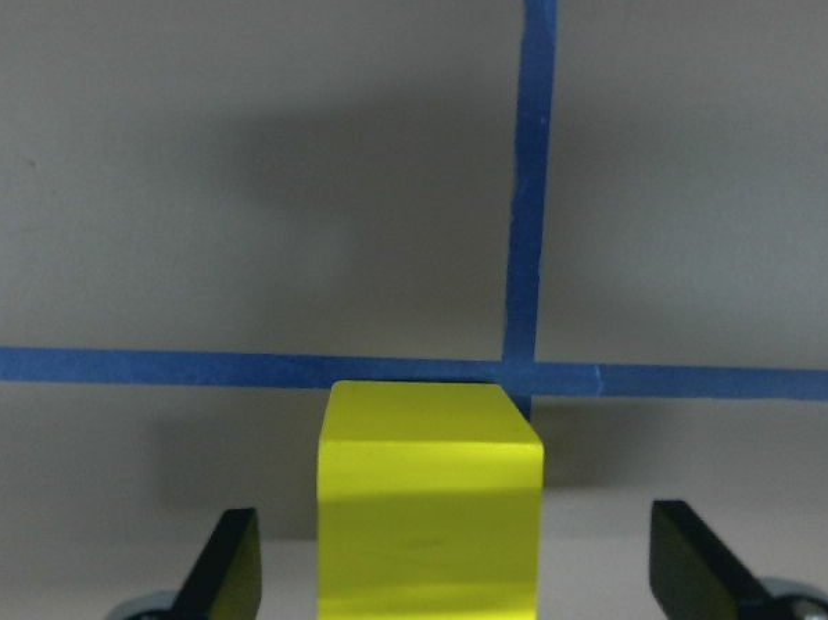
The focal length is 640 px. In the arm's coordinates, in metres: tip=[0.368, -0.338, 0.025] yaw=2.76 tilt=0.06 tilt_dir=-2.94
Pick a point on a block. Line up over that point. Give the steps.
Block: at (432, 468)
Spot straight below the gripper: (450, 520)
Offset right in the image: about -0.006 m
Offset up in the image: about 0.020 m
Image right, in the arm's axes = (cos(yaw), sin(yaw)) = (cos(2.76), sin(2.76)) = (-0.928, 0.372)
Image up, in the arm's axes = (-sin(yaw), cos(yaw)) = (-0.372, -0.928)
Move = offset right * image right + offset up * image up = -0.006 * (-0.928, 0.372) + 0.020 * (-0.372, -0.928) = (-0.002, -0.021) m
Goal = tip + move = (0.368, -0.338) + (-0.002, -0.021) = (0.366, -0.359) m
Distance to move = sqrt((-0.002)^2 + (-0.021)^2) = 0.021 m
Lined up already (within 0.02 m)? 0.021 >= 0.02, so no
